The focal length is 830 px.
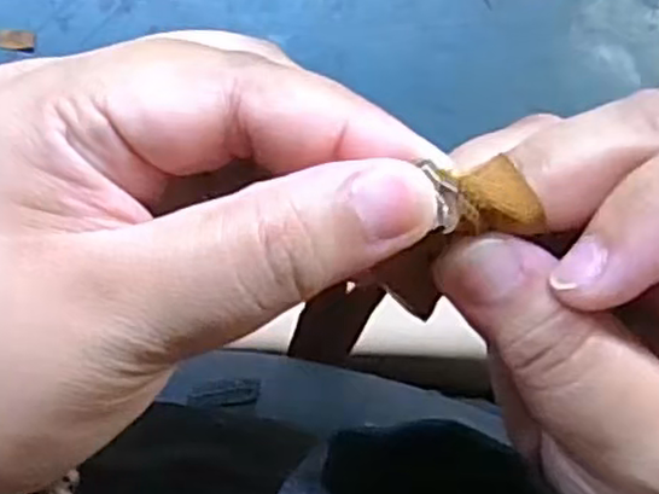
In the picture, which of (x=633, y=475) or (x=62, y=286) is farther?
(x=633, y=475)

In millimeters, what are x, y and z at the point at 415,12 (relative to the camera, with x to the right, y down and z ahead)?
(39, -109, 394)

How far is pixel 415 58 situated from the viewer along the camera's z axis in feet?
1.29

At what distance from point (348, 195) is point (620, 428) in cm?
7.2

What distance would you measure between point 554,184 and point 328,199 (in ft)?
0.15

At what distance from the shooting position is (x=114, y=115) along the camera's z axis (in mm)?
145

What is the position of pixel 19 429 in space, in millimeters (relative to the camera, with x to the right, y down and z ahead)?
(-55, 32, 143)

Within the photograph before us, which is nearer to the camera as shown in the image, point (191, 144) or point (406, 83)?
point (191, 144)

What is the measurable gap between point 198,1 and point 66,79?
24.3cm

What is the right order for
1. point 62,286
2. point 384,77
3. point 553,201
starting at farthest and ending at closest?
point 384,77
point 553,201
point 62,286

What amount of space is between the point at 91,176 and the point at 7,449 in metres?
0.05

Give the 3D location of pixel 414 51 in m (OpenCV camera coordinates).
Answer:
(0.038, -0.091, 0.394)

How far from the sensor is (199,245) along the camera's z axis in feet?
0.45

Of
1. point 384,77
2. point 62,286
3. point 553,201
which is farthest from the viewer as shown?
point 384,77

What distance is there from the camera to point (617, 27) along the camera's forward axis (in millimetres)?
411

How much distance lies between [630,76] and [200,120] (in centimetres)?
31.3

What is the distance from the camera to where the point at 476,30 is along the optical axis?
1.307 ft

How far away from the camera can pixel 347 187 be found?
0.14 m

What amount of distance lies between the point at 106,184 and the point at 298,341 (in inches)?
9.29

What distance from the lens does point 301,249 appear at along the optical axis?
0.14 meters

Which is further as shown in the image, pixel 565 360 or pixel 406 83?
pixel 406 83

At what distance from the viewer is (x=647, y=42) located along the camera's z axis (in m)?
0.41

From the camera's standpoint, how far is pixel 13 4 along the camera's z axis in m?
0.35
